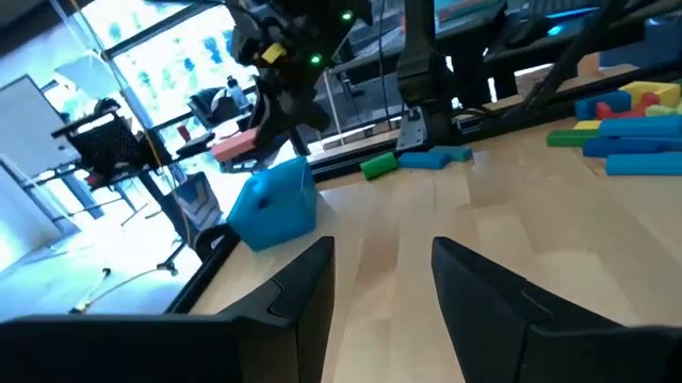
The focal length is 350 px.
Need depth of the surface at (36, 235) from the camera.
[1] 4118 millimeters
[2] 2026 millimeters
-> 1
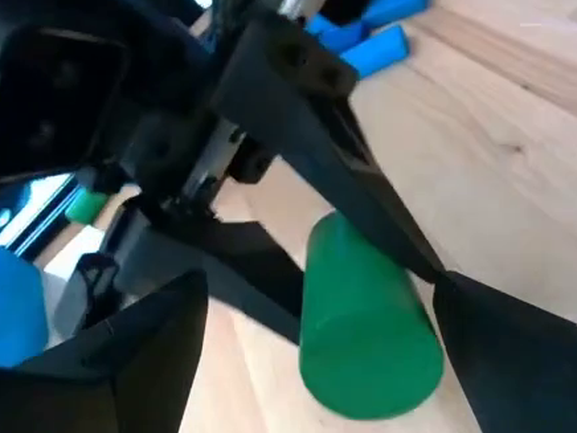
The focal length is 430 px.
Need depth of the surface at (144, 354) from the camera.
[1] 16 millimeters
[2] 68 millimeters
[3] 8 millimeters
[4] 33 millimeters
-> 2
